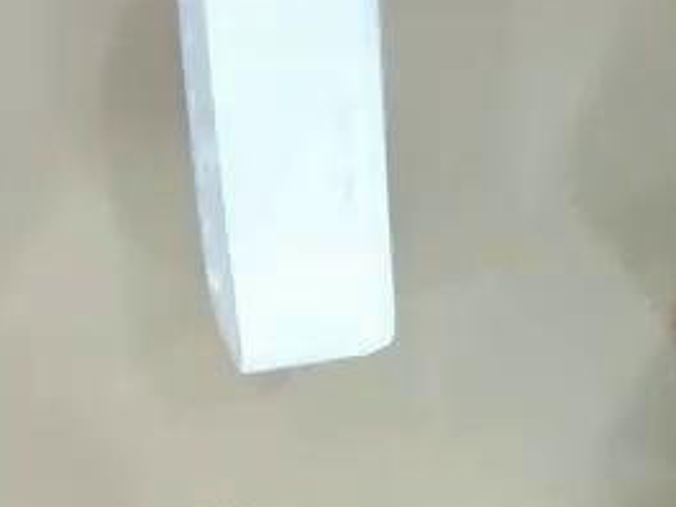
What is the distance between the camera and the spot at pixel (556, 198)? Approx. 35.9 centimetres
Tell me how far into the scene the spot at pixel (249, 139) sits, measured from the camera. Approx. 24.3 centimetres
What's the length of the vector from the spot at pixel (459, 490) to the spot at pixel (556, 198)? Approx. 13.3 centimetres
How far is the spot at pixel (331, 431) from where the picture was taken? Approx. 36.1 centimetres
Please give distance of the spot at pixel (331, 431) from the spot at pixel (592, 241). Approx. 13.1 centimetres
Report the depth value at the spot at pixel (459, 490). Approx. 38.9 centimetres
